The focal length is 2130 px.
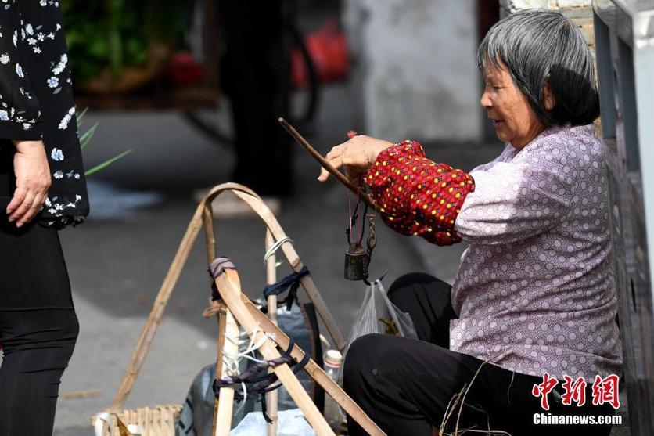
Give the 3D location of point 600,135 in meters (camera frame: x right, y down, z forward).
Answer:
(0.80, -0.24, 6.20)

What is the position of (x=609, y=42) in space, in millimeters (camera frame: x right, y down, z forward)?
(571, -354, 4305)

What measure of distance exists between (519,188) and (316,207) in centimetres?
860

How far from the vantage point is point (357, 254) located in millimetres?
5008

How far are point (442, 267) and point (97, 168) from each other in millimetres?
4003

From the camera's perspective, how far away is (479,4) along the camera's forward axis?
15992 millimetres

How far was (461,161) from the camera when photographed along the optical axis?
13.5 meters

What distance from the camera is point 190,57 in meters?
12.8

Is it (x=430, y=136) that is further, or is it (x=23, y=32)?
(x=430, y=136)

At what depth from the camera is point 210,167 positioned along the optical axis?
15508 mm

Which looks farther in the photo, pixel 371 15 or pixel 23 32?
pixel 371 15

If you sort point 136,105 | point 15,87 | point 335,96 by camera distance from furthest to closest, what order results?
point 335,96, point 136,105, point 15,87

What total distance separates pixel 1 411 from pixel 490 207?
1.15m

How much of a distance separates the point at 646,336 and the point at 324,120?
15022mm

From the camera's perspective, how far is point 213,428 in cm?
445

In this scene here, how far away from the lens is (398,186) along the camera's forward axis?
4578 millimetres

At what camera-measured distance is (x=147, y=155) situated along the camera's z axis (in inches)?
649

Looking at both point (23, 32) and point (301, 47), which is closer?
point (23, 32)

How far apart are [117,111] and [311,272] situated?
2.42 meters

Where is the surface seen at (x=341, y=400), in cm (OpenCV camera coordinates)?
(3, 38, 446)

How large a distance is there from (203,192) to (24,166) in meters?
8.86

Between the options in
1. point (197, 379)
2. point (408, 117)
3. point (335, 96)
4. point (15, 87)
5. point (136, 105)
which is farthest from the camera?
point (335, 96)

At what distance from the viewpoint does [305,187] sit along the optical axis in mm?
14016
